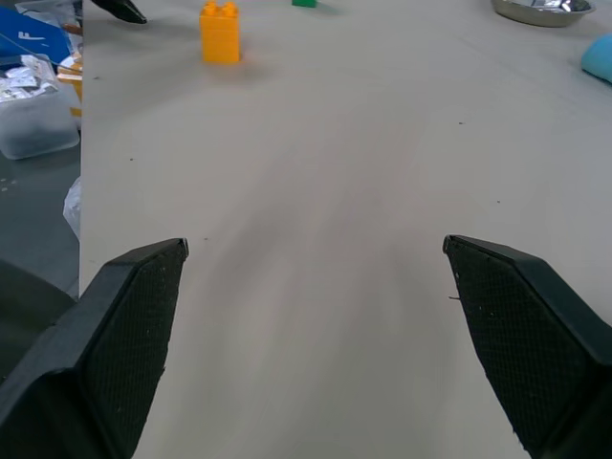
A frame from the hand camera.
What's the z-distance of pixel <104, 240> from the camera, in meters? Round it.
Approximately 0.18 m
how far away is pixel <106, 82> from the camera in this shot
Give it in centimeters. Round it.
Approximately 29 cm
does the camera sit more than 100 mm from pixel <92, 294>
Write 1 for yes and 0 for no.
0
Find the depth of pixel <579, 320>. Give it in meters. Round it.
Approximately 0.06 m
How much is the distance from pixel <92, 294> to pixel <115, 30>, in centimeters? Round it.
Approximately 39 cm
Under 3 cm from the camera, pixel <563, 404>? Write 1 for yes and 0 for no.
0
